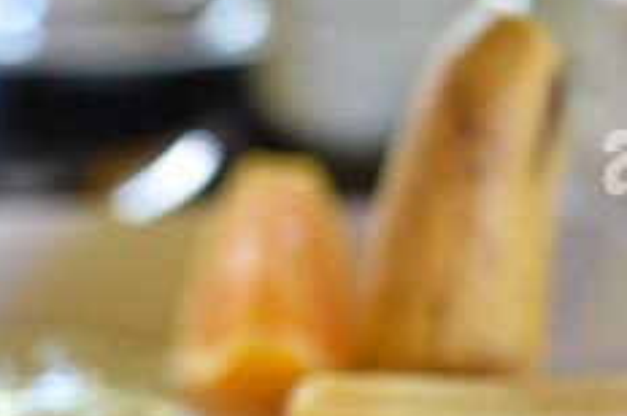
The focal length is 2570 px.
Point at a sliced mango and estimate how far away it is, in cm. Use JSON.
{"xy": [268, 287], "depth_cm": 69.3}
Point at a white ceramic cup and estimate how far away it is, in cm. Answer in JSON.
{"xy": [352, 41], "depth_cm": 84.3}
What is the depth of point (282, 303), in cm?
68.9
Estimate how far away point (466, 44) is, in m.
0.675
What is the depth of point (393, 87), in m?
0.849
